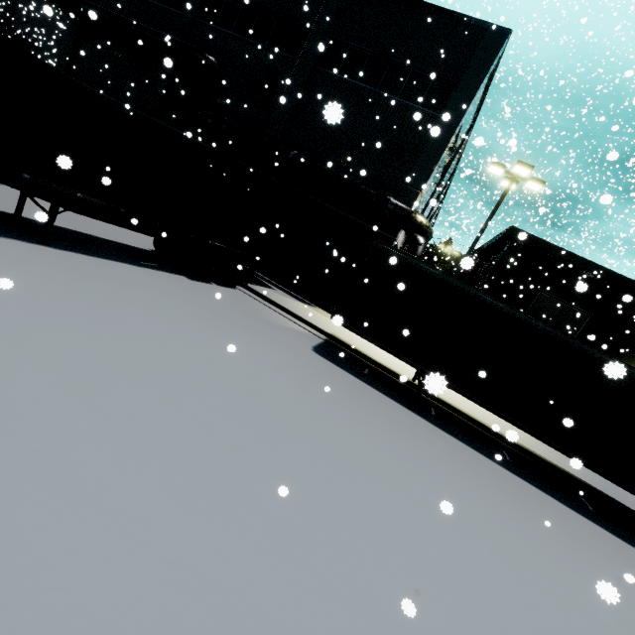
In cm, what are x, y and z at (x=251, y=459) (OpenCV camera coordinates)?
(-90, 194, 432)

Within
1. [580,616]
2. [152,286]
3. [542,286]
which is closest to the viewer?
[580,616]

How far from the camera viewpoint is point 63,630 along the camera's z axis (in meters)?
2.05

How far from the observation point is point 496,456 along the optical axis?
5949 millimetres

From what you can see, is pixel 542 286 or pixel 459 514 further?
pixel 542 286

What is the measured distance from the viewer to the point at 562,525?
24.1 ft

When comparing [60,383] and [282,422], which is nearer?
[60,383]

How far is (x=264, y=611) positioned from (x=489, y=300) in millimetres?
8606

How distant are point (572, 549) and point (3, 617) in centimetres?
904

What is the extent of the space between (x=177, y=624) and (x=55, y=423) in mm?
2339

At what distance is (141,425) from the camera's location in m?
3.95

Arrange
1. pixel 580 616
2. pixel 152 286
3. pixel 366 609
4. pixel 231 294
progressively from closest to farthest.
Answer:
1. pixel 366 609
2. pixel 580 616
3. pixel 152 286
4. pixel 231 294

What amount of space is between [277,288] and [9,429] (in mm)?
13448

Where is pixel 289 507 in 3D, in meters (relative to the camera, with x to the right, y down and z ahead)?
(-0.35, 2.33, 3.89)

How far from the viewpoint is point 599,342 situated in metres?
22.6

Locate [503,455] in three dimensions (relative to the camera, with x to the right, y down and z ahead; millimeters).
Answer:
(5859, 4359, 10000)

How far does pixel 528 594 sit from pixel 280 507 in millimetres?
3961

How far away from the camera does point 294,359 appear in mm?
8734

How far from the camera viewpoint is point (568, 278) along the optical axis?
22906 millimetres

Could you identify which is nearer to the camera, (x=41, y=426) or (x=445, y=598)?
(x=41, y=426)

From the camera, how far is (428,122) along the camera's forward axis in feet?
50.0

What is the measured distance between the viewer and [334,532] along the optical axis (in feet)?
12.8

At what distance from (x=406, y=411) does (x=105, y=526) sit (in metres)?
8.04
